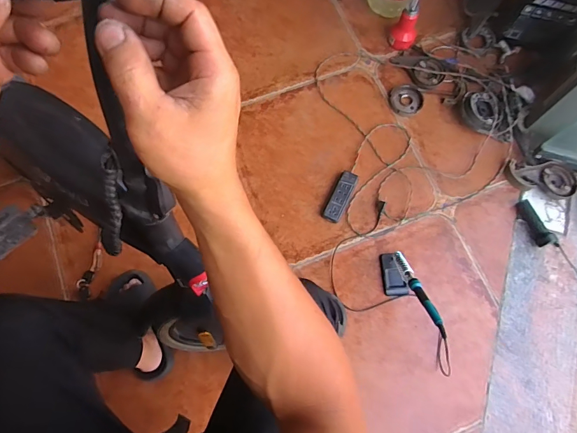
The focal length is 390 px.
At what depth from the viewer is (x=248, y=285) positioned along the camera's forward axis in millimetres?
276

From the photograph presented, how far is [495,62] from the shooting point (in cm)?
112.5

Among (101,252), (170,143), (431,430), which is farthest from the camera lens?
(101,252)

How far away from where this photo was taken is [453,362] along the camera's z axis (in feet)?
2.950

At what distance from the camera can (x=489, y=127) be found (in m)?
1.038

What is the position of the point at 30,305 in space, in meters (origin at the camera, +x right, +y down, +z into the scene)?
(-0.359, 0.125, 0.543)

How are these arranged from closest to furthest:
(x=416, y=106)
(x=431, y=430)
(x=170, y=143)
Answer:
1. (x=170, y=143)
2. (x=431, y=430)
3. (x=416, y=106)

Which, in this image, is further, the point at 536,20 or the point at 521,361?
the point at 536,20

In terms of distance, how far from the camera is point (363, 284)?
3.103ft

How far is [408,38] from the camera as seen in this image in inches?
43.99

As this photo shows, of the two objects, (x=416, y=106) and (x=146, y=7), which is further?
(x=416, y=106)

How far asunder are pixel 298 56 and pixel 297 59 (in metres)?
0.011

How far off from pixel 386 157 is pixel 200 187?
0.886 metres

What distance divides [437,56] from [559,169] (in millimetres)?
450

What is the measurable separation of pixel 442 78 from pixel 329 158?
40.4 centimetres

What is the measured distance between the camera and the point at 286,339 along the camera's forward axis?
0.947 feet

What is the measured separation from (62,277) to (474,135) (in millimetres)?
1130

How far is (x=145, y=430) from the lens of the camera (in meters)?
0.872

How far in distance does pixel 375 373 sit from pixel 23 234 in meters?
0.768

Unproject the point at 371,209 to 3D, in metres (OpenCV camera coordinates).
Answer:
(0.217, -0.019, 1.008)

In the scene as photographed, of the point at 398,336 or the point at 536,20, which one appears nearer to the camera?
the point at 398,336

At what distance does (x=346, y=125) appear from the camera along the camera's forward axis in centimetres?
107.2

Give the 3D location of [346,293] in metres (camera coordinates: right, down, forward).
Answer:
(0.142, 0.189, 0.939)
